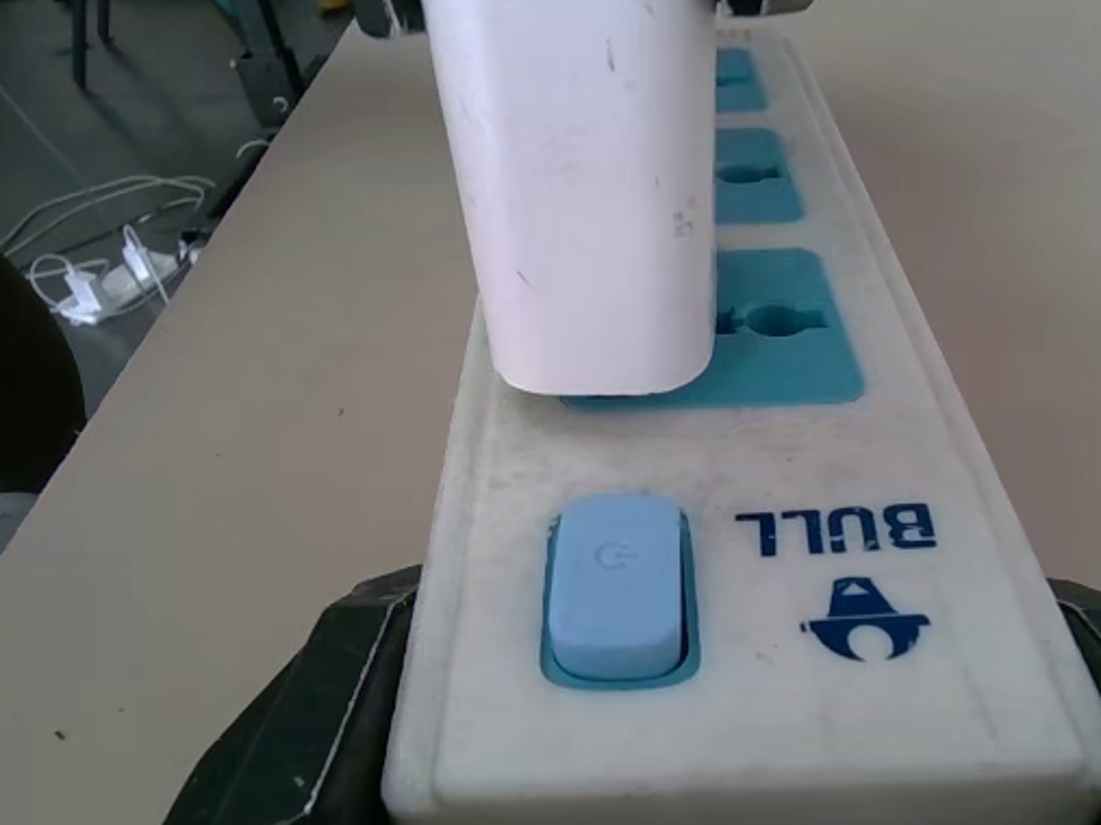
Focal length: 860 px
Can I get the width of the pale blue rocker switch at <615, 585> in cm? 1.1 cm
Quick check: how far is the charger at <572, 183> from the pale blue rocker switch at <615, 585> in cm? 3.3 cm
